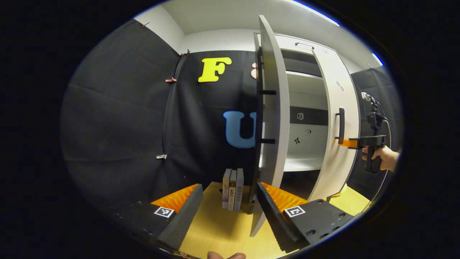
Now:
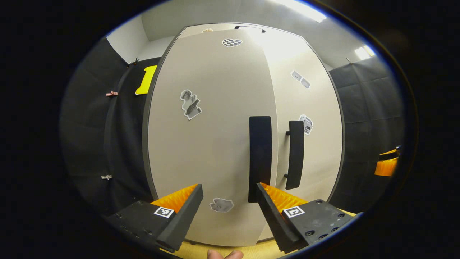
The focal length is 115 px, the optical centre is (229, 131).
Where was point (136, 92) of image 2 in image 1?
[199, 80]
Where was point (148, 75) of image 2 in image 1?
[208, 65]
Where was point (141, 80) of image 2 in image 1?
[202, 69]
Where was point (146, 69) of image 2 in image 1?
[203, 60]
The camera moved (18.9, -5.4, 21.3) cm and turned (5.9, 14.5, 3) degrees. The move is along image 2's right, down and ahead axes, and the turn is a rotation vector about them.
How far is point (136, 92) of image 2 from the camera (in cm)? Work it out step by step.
Match in image 1: (199, 80)
Lens distortion: too large to triangulate
Estimated depth ≈ 58.4 cm
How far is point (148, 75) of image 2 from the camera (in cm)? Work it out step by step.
Match in image 1: (208, 65)
Lens distortion: too large to triangulate
Estimated depth ≈ 61.6 cm
